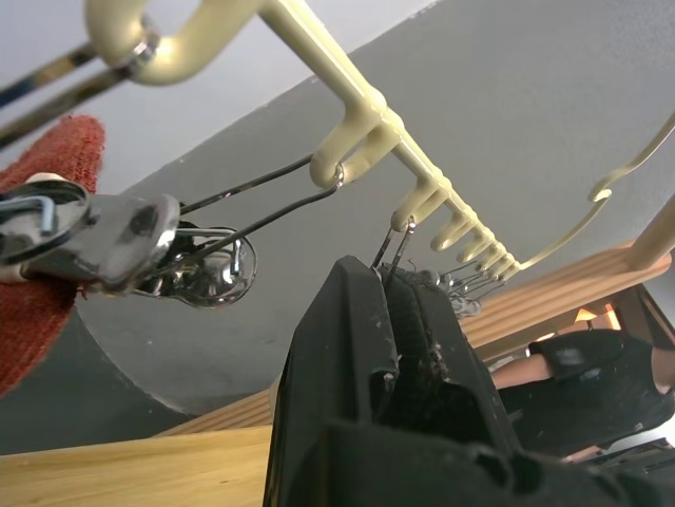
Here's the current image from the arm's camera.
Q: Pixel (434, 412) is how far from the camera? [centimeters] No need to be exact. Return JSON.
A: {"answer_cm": 6}
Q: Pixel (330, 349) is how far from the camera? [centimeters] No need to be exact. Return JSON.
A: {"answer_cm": 7}
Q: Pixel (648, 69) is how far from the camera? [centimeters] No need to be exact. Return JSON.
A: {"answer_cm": 60}
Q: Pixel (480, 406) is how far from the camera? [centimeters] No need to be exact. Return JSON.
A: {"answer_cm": 6}
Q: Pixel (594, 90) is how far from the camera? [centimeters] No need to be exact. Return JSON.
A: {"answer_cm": 62}
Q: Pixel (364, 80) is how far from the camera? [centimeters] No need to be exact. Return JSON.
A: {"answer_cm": 11}
